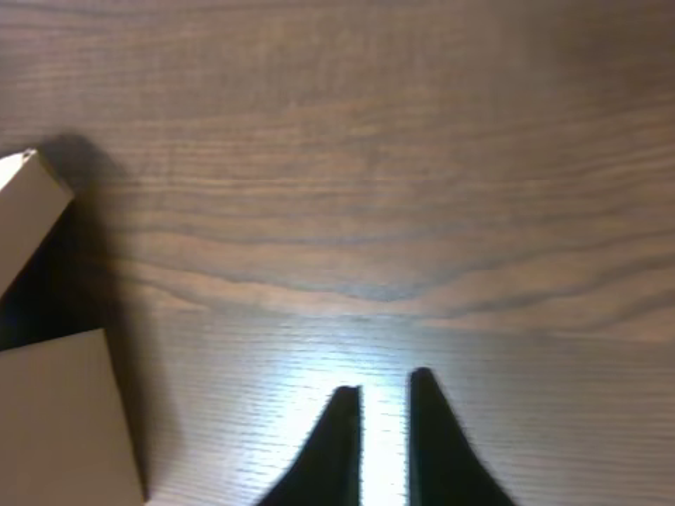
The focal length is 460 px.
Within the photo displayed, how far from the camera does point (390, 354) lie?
0.911 ft

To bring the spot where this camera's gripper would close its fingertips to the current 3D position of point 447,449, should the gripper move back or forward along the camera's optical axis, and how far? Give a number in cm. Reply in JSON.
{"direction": "back", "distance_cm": 2.9}

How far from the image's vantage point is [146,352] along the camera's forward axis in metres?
0.33

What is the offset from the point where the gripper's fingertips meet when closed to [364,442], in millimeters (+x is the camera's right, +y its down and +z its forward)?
(10, 85, 192)

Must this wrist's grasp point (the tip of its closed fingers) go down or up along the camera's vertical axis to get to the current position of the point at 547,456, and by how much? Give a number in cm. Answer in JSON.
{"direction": "down", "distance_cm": 8.2}

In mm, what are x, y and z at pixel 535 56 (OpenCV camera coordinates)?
(108, -107, 241)

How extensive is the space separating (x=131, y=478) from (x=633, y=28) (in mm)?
425

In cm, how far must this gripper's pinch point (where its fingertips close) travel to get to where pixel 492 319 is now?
18.2

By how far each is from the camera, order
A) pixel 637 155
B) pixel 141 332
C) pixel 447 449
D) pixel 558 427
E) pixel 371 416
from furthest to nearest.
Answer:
1. pixel 141 332
2. pixel 371 416
3. pixel 558 427
4. pixel 637 155
5. pixel 447 449

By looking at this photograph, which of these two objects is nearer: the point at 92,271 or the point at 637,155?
the point at 637,155

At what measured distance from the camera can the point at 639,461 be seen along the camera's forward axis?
237 millimetres

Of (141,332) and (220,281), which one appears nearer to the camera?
(220,281)

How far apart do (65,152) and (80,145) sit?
15mm

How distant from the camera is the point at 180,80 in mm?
310

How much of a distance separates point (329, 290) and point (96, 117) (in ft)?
0.68

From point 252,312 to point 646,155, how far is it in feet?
0.81

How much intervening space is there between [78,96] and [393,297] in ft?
0.87

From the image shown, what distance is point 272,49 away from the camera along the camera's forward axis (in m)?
0.29

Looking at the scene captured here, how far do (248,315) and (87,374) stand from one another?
11.7 centimetres

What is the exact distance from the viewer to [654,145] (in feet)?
0.74

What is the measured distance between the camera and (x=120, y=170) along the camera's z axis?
1.081 ft

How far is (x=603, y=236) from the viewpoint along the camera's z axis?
0.24 metres

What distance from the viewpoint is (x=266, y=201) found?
296mm

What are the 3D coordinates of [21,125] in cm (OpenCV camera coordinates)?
(-23.2, -9.4, 35.3)

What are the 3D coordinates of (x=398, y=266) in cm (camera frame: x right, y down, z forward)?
(3.7, 0.8, 27.2)

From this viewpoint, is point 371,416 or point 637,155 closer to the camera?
point 637,155

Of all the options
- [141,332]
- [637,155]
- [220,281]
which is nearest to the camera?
[637,155]
